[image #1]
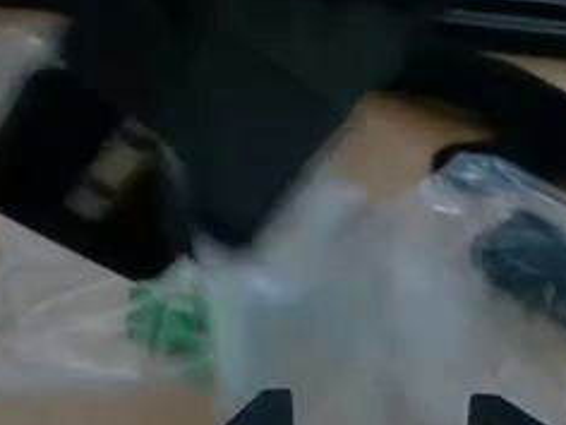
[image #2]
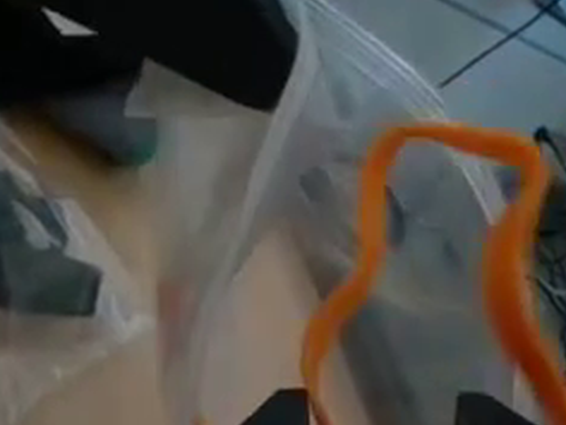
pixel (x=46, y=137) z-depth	15.7in.
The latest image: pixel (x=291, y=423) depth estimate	3.6in.
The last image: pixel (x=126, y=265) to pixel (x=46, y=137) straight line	3.1in.
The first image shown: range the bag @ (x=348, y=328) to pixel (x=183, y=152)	8.6in.
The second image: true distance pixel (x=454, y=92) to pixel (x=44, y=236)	103.4in.
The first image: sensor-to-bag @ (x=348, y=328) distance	13.1in.
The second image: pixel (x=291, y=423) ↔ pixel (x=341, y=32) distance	2.7in.
